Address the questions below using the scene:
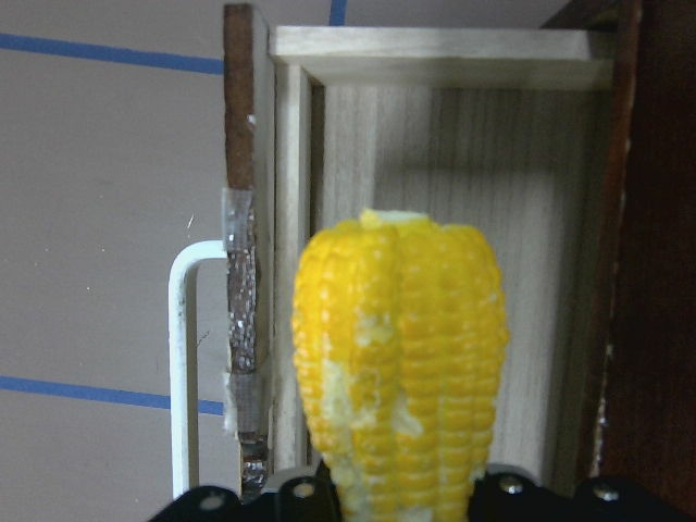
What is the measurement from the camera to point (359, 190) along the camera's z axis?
0.761 ft

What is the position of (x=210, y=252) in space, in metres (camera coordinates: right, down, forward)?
(-0.056, -0.004, 0.202)

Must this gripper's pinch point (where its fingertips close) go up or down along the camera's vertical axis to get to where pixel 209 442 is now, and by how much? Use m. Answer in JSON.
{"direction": "down", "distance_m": 0.075}

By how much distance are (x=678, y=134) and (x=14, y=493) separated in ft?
1.537

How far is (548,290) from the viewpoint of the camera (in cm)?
23.7

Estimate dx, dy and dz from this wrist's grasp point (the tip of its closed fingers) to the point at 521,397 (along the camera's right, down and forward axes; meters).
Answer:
(0.071, 0.008, 0.086)

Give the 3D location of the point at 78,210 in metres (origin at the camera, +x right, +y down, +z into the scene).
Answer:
(-0.190, -0.037, 0.351)

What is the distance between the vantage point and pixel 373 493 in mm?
107

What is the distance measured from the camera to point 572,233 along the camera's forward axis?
23.3 cm

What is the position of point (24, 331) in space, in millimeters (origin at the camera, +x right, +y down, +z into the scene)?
(-235, 49, 362)

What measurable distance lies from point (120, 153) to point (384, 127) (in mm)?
211

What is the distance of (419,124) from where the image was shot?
0.227m

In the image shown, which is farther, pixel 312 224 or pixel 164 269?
pixel 164 269

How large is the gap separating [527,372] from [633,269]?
0.109 m

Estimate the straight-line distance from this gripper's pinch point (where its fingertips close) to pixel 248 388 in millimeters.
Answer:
50

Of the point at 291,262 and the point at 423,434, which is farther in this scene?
the point at 291,262

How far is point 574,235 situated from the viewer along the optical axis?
9.16 inches

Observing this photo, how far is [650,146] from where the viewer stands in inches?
5.65

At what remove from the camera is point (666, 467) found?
0.154 meters

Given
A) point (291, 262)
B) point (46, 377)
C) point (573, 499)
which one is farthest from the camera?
point (46, 377)

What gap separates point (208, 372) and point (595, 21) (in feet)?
1.030

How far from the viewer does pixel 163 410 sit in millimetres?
369

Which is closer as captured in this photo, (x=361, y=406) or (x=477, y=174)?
(x=361, y=406)

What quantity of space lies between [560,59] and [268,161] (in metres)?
0.108

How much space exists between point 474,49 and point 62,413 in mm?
371

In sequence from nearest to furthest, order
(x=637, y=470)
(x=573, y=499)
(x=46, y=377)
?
(x=573, y=499), (x=637, y=470), (x=46, y=377)

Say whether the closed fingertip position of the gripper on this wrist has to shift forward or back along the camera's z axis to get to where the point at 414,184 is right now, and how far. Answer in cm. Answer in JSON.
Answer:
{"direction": "forward", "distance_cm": 7.1}
